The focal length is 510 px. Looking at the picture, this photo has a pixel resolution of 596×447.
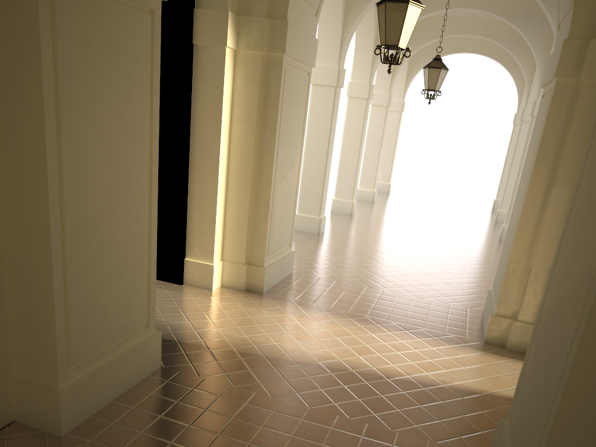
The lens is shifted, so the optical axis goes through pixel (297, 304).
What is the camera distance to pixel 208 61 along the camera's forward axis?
719 cm

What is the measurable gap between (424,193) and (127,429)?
23.2m

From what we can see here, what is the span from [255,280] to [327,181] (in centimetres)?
568

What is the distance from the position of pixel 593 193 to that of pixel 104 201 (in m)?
3.65

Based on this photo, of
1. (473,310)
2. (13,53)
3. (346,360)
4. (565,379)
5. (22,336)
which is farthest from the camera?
(473,310)

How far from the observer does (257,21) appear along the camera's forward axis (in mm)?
7076

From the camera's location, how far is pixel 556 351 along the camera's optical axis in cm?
329

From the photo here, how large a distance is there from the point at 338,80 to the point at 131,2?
871 cm

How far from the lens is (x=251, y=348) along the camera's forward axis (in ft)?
20.8

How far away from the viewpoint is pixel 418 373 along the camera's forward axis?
623 cm

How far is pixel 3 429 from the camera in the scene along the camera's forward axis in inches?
170

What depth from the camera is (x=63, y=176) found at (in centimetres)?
378

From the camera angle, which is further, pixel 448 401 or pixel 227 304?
pixel 227 304

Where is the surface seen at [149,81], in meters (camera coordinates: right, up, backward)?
(-1.31, 1.98, -4.50)

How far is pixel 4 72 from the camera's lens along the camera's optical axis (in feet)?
11.5

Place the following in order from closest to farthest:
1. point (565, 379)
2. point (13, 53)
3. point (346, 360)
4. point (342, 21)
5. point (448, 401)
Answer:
point (565, 379)
point (13, 53)
point (448, 401)
point (346, 360)
point (342, 21)

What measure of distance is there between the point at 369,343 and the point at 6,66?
5.03m

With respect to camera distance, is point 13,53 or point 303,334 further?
point 303,334

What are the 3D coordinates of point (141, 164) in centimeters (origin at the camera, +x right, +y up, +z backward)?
(-142, 128, -465)

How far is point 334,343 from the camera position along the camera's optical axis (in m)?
6.79

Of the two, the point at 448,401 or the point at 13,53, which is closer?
the point at 13,53

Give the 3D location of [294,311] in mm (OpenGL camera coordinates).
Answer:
(-57, -104, -7745)

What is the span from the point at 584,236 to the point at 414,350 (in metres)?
3.82
